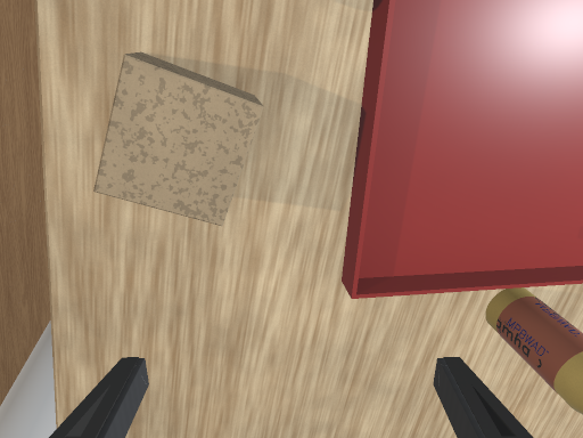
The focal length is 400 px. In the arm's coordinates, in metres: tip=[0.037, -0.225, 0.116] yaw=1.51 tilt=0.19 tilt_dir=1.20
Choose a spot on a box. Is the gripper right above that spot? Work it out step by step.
Box: pixel (175, 139)
Going straight down, the gripper lands at: (243, 174)
Offset right in the image ≈ -0.034 m
Offset up in the image ≈ 0.035 m
Image right, in the arm's axes = (cos(yaw), sin(yaw)) = (cos(1.51), sin(1.51)) = (0.061, 0.998)
Image up, in the arm's axes = (-sin(yaw), cos(yaw)) = (-0.998, 0.061)
Move = offset right × image right + offset up × image up = -0.034 × (0.061, 0.998) + 0.035 × (-0.998, 0.061) = (-0.037, -0.032) m
Goal = tip + move = (0.037, -0.225) + (-0.037, -0.032) = (0.000, -0.257) m
Length of the move = √((-0.037)² + (-0.032)²) = 0.049 m
Lined up (within 0.02 m)? 0.049 ≥ 0.02, so no
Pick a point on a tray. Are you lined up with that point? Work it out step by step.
Tray: pixel (468, 148)
Going straight down, the gripper lands at: (243, 174)
Offset right in the image ≈ 0.155 m
Offset up in the image ≈ 0.009 m
Image right, in the arm's axes = (cos(yaw), sin(yaw)) = (cos(1.51), sin(1.51)) = (0.061, 0.998)
Image up, in the arm's axes = (-sin(yaw), cos(yaw)) = (-0.998, 0.061)
Move = offset right × image right + offset up × image up = 0.155 × (0.061, 0.998) + 0.009 × (-0.998, 0.061) = (0.000, 0.155) m
Goal = tip + move = (0.037, -0.225) + (0.000, 0.155) = (0.037, -0.070) m
Length of the move = √(0.000² + 0.155²) = 0.155 m
Lined up (within 0.02 m)? 0.155 ≥ 0.02, so no
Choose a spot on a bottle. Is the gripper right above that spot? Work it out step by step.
Bottle: pixel (541, 341)
Going straight down, the gripper lands at: (243, 174)
Offset right in the image ≈ 0.205 m
Offset up in the image ≈ -0.121 m
Image right, in the arm's axes = (cos(yaw), sin(yaw)) = (cos(1.51), sin(1.51)) = (0.061, 0.998)
Image up, in the arm's axes = (-sin(yaw), cos(yaw)) = (-0.998, 0.061)
Move = offset right × image right + offset up × image up = 0.205 × (0.061, 0.998) + (-0.121) × (-0.998, 0.061) = (0.133, 0.197) m
Goal = tip + move = (0.037, -0.225) + (0.133, 0.197) = (0.170, -0.028) m
Length of the move = √(0.133² + 0.197²) = 0.238 m
Lined up (within 0.02 m)? 0.238 ≥ 0.02, so no
